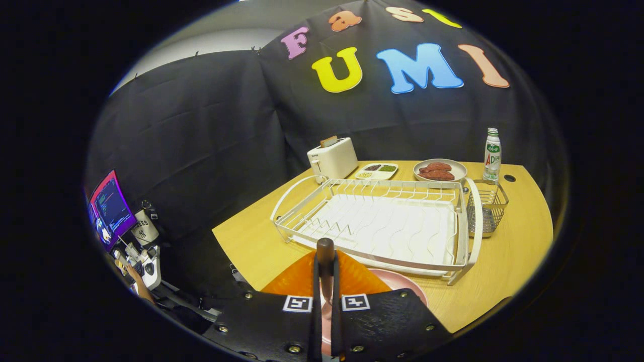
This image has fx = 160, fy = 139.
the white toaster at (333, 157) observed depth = 627 millimeters
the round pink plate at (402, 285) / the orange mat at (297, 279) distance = 179 millimeters
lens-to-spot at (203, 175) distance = 818 millimeters
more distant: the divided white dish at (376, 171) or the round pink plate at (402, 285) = the divided white dish
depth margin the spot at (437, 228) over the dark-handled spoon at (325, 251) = 155 millimeters
